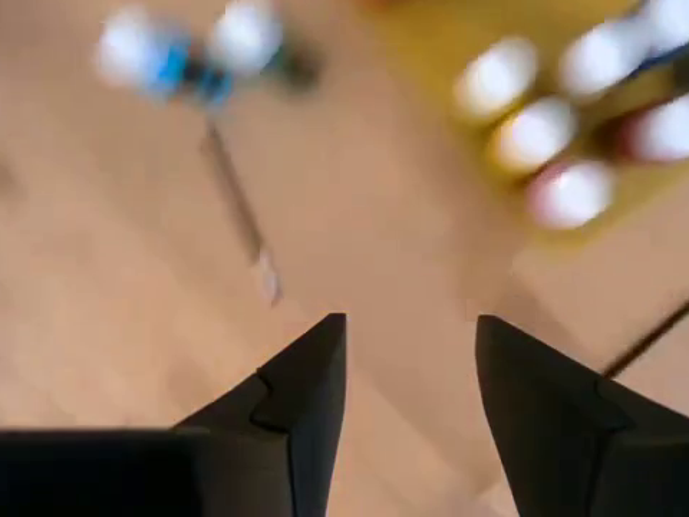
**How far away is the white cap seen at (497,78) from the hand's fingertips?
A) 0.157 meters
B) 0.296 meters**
A

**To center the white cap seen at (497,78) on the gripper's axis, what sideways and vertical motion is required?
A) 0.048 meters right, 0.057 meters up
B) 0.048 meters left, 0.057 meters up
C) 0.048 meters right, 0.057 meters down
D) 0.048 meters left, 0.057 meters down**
A

